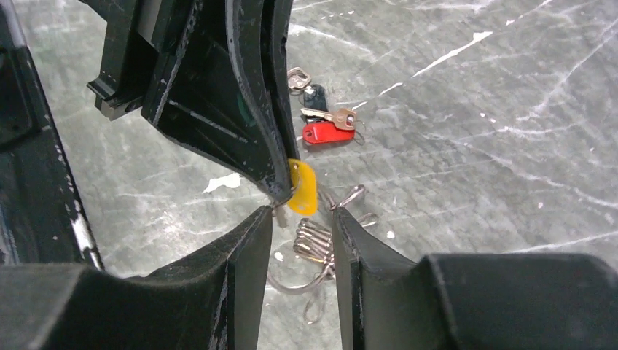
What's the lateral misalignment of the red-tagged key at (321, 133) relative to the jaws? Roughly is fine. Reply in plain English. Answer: I'd say 1 cm right.
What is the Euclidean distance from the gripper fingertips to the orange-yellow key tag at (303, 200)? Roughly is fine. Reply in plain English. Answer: Close to 4 cm.
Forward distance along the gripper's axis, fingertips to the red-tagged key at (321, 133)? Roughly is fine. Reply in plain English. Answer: 13 cm ahead.
